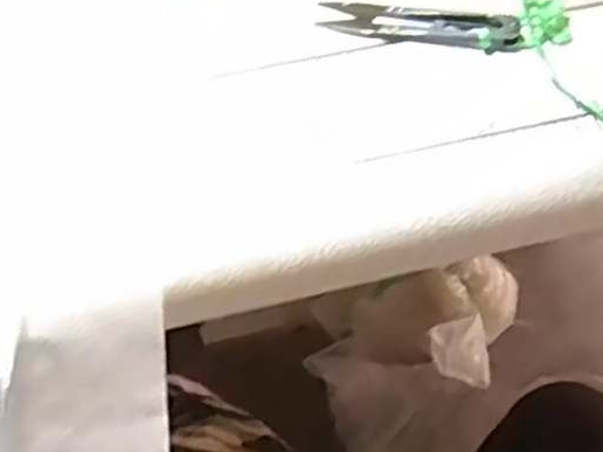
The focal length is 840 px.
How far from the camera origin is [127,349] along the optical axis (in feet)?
1.183

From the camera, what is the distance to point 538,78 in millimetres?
399

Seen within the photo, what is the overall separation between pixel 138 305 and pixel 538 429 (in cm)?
33.5

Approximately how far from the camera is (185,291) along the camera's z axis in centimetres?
35.5

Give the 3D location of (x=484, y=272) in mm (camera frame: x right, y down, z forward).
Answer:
(118, 30, 537)

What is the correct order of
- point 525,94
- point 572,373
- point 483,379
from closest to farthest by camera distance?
1. point 525,94
2. point 483,379
3. point 572,373

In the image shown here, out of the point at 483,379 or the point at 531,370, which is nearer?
the point at 483,379

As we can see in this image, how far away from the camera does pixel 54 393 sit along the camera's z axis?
0.357 metres

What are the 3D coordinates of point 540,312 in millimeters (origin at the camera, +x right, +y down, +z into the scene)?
(260, 94, 904)

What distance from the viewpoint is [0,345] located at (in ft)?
1.012

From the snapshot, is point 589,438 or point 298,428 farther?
point 298,428

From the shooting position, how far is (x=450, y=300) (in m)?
0.531

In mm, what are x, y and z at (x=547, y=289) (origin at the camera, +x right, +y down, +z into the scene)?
(266, 68, 897)

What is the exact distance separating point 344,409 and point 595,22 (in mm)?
529

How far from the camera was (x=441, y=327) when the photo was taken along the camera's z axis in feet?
1.724

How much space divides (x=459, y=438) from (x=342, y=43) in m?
0.542

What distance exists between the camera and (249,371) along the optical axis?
0.947 meters

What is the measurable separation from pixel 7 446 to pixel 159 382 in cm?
7.1

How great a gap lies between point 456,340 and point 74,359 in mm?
259

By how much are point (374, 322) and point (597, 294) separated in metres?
0.380

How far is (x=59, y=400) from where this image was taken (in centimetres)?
35.8

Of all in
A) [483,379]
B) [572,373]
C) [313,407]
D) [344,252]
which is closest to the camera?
[344,252]

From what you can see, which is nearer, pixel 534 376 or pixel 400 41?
pixel 400 41
